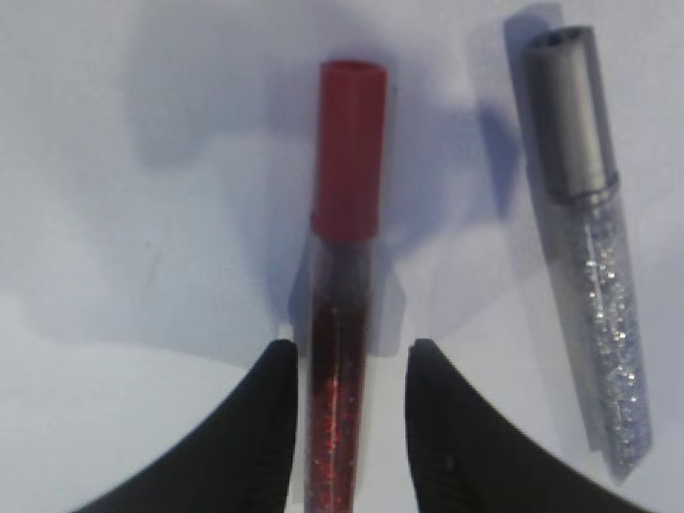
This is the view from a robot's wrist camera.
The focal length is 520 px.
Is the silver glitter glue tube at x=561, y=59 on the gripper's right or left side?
right
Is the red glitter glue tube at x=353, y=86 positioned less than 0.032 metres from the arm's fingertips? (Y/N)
N
